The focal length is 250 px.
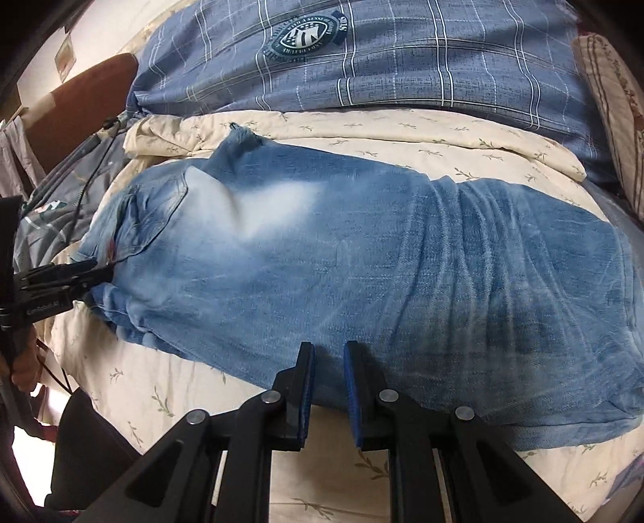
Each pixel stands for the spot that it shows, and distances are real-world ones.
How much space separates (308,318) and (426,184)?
103 mm

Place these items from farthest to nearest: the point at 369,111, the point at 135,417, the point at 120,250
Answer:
the point at 369,111 → the point at 120,250 → the point at 135,417

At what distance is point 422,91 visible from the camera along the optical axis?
25.8 cm

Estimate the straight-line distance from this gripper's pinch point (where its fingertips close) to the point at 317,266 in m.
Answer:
0.05

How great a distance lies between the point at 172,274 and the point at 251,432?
14.7 centimetres

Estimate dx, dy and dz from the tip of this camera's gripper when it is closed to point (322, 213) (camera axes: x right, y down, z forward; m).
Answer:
(-0.004, -0.078, 0.014)

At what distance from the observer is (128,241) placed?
170 millimetres

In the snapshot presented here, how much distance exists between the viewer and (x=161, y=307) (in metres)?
0.15

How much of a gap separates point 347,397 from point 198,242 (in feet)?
0.49

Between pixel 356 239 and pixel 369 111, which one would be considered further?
pixel 369 111

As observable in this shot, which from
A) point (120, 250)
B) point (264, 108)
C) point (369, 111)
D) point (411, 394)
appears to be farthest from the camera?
point (264, 108)

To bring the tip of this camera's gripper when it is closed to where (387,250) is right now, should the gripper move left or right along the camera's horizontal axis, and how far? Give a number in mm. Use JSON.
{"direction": "right", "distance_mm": 29}

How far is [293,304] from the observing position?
5.18 inches

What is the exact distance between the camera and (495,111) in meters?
0.23

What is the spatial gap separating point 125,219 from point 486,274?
0.30 meters

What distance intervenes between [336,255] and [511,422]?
12.4cm

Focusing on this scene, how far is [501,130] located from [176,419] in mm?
435

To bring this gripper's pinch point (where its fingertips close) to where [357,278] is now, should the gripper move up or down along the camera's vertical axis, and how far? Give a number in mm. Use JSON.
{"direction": "up", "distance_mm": 39}

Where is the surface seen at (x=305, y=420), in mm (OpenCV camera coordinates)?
(-7, 46, 74)

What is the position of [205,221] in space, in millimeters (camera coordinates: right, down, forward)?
(-94, -48, 171)

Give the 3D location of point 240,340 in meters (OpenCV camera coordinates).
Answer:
(-0.048, 0.032, 0.130)

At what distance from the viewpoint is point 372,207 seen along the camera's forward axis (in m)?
0.13

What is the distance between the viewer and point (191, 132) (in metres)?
0.38

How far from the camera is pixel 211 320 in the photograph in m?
0.14

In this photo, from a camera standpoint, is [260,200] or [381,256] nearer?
[381,256]

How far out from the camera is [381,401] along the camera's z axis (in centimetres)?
7.3

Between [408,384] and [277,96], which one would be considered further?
[277,96]
